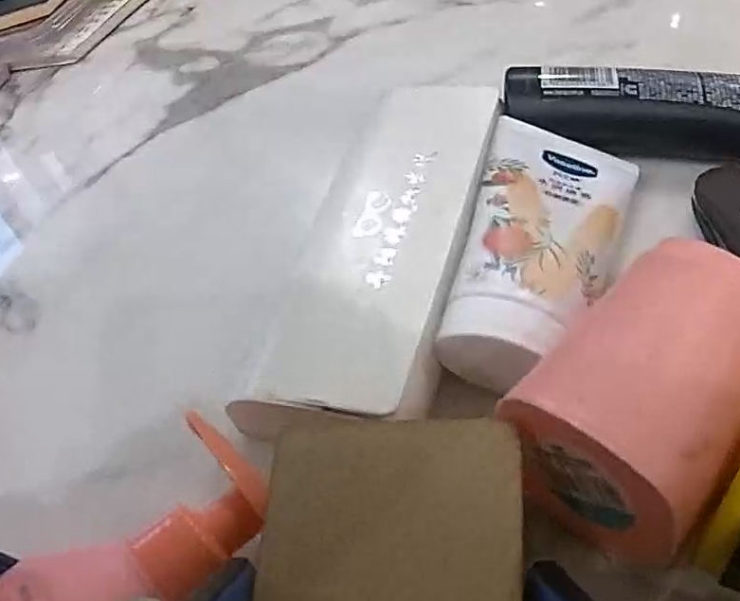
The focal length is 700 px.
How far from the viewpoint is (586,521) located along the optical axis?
0.542 feet

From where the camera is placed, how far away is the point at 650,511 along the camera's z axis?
5.48 inches

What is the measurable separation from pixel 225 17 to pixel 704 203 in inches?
13.64

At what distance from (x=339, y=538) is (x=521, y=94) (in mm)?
199

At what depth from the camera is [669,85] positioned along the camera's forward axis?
0.256 meters

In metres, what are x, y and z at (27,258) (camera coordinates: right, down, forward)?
(-0.168, -0.025, 0.322)

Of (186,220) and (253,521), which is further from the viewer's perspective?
(186,220)

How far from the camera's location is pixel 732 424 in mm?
144

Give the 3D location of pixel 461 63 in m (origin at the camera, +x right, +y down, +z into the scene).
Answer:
(0.045, -0.122, 0.347)

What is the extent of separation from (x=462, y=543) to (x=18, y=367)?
0.223 m

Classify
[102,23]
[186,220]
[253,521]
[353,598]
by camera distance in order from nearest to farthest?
[353,598], [253,521], [186,220], [102,23]

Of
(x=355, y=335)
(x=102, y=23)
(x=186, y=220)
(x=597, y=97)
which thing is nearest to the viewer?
(x=355, y=335)

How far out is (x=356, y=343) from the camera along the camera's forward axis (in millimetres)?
204

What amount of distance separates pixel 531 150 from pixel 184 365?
0.149 m

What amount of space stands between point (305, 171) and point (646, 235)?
14.7 cm

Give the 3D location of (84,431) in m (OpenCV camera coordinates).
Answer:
(-0.105, 0.045, 0.243)

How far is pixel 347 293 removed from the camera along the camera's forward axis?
21.7cm

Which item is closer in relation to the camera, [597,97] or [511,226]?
[511,226]

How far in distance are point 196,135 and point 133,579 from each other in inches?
9.78

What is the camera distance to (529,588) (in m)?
0.120

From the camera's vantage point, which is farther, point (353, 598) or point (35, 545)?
point (35, 545)

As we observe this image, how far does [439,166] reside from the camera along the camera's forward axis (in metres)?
0.247

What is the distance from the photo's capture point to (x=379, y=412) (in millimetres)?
187
